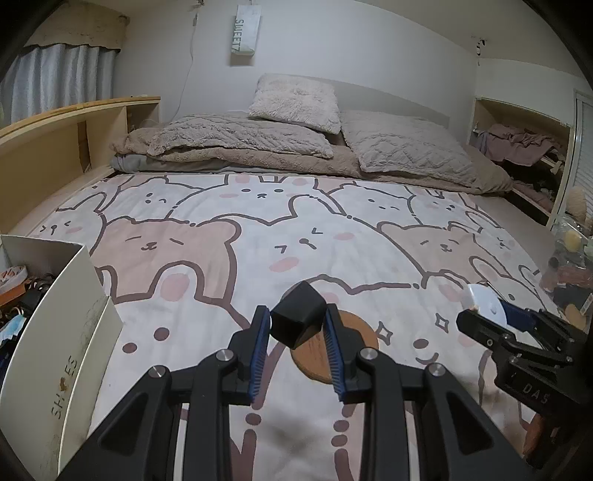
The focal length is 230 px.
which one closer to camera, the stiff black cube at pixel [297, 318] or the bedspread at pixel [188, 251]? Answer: The stiff black cube.
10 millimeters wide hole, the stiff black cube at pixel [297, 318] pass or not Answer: Nope.
